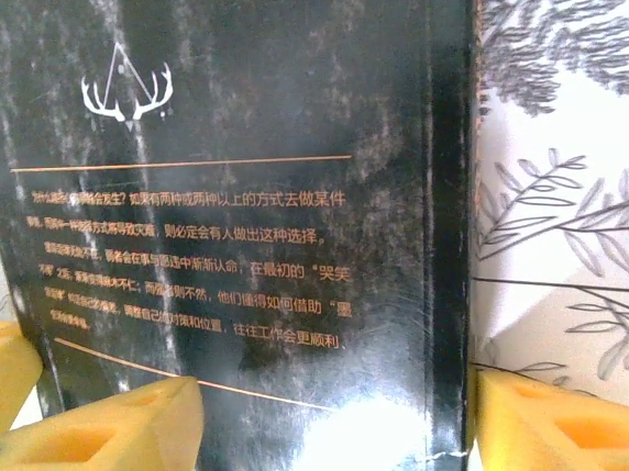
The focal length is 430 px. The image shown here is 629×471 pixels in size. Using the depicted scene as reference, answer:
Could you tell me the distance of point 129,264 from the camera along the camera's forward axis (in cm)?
11.0

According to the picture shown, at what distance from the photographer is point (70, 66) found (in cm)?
10.2

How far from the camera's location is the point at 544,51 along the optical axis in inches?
2.83

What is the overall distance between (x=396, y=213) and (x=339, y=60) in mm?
29

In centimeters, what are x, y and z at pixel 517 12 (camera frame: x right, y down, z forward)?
(3.5, -3.9, 7.3)

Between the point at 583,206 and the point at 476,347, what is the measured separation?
0.117ft

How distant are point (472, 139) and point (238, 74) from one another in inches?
1.79

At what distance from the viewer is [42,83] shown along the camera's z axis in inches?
4.26

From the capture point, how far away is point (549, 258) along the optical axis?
0.261ft

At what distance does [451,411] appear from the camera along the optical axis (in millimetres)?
82

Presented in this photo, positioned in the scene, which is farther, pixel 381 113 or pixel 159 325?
pixel 159 325

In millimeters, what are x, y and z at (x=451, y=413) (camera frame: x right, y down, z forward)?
(27, 35, 82)

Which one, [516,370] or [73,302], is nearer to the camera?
[516,370]

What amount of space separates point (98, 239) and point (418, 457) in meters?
0.09

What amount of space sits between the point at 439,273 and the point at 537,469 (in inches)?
1.30

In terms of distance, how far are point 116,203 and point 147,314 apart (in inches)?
1.14

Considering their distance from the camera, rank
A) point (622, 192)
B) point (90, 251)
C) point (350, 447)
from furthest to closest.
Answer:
point (90, 251)
point (350, 447)
point (622, 192)

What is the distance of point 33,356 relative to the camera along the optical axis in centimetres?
13.8

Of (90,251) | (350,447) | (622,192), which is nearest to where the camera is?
(622,192)

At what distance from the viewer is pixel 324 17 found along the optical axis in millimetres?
73

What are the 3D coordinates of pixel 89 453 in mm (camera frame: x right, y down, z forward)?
(-38, 37, 74)

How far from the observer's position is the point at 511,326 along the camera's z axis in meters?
0.09

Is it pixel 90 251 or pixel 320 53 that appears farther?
pixel 90 251
